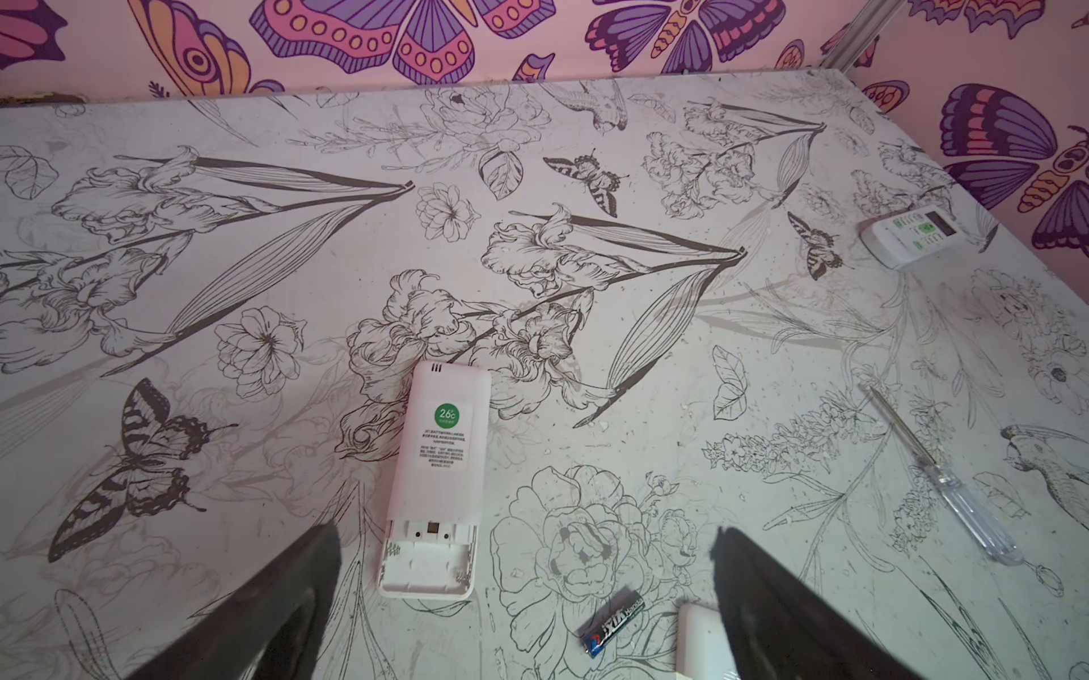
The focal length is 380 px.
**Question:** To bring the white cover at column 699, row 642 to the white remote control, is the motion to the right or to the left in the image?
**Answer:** left

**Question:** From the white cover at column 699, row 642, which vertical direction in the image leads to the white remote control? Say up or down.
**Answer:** up

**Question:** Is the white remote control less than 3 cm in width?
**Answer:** No

